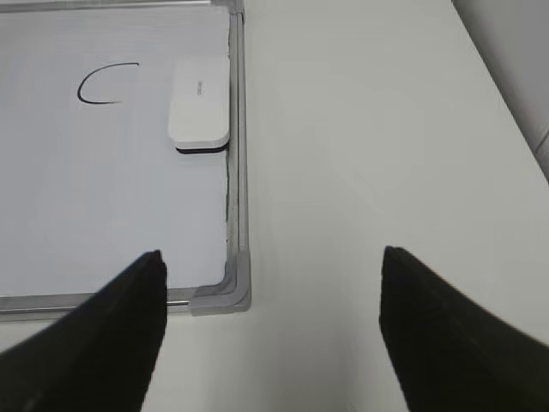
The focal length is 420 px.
How far is the silver-framed white dry-erase blackboard seen at <238, 129> to the white rounded plastic eraser seen at <202, 100>? Measure in cm. Roughly is fine.
5
How far off is the white rounded plastic eraser seen at <202, 100> from whoever took this picture? Measure in cm. Roughly is fine.
43
The silver-framed white dry-erase blackboard seen at <238, 129> vs the spot at <298, 17>, which is nearer the lens?
silver-framed white dry-erase blackboard seen at <238, 129>
The spot at <101, 150> and the spot at <249, 27>: how much farther off is the second one? Measure in cm. Roughly is fine.
13
Of the two, the spot at <367, 202> and the spot at <87, 312>, which is closest to the camera?
spot at <87, 312>
Next: the spot at <106, 395> or the spot at <487, 299>, which is closer to the camera?
spot at <106, 395>
